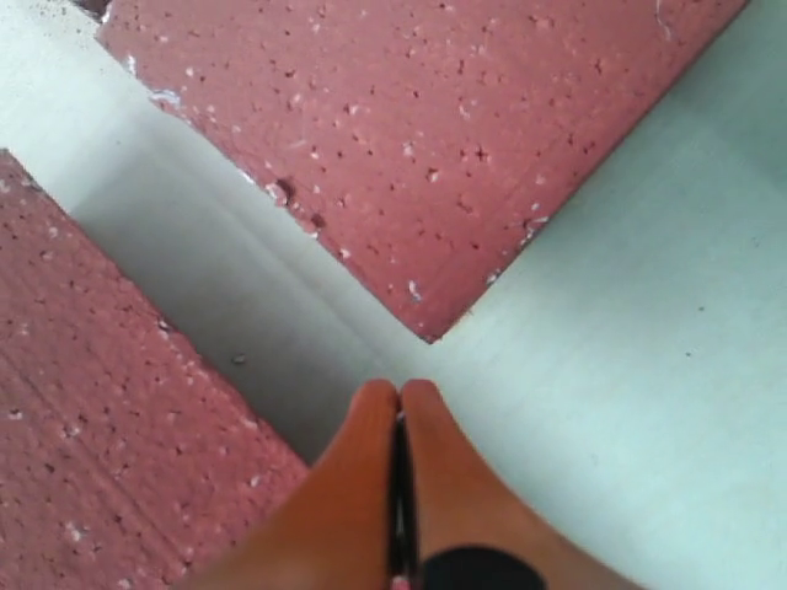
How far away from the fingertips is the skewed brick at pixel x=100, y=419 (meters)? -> I estimate 0.066 m.
